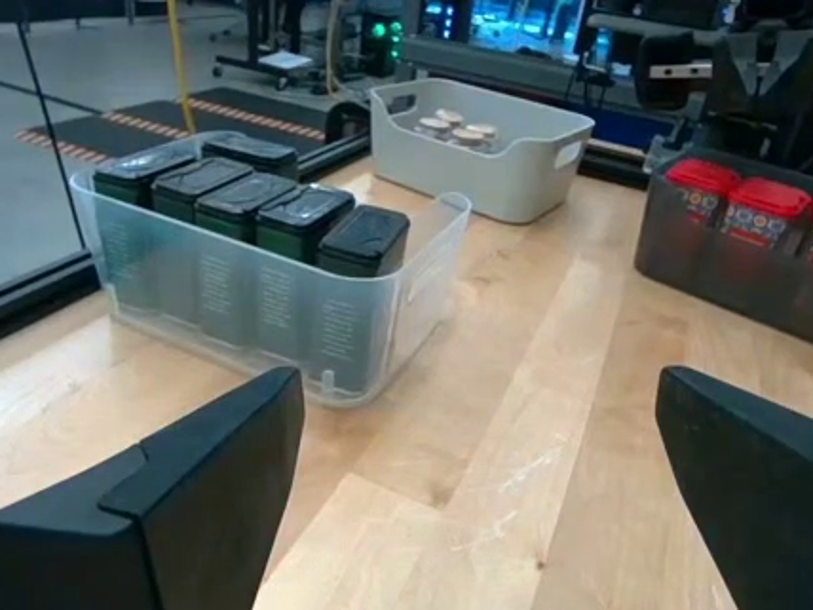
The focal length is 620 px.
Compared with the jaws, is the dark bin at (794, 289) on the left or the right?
Right.

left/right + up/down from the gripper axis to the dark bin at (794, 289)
25.4 cm to the right, then 8.8 cm down.

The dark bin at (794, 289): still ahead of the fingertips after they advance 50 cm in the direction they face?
No.

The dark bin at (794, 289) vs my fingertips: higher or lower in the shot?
Higher.

